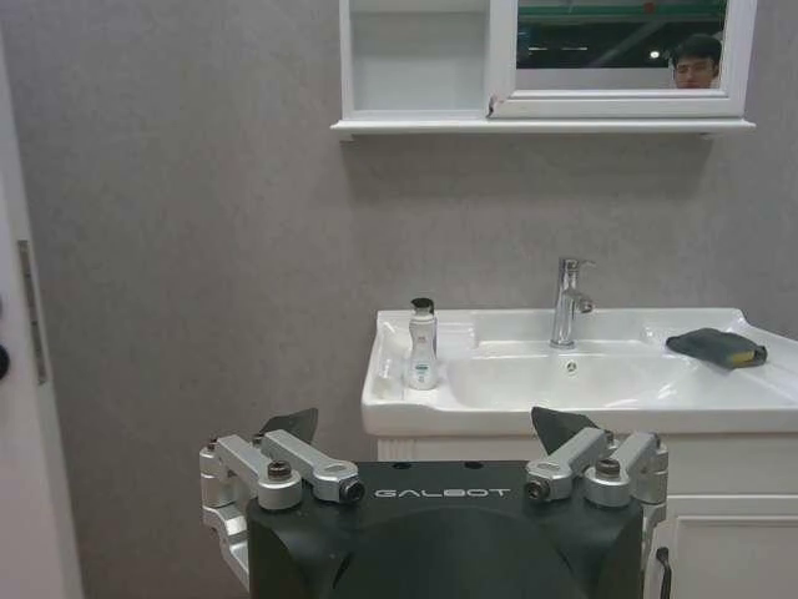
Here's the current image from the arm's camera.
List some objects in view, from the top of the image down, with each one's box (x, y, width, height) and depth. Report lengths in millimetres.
- white vanity cabinet: [333, 0, 424, 136], 927 mm
- white door: [0, 36, 82, 563], 549 mm
- silver faucet: [550, 258, 45, 91], 941 mm
- white bottle: [405, 298, 33, 93], 743 mm
- white sink: [362, 309, 436, 128], 916 mm
- dark gray cloth: [666, 328, 102, 41], 846 mm
- white vanity cabinet: [378, 433, 420, 166], 644 mm
- white door: [646, 495, 152, 104], 650 mm

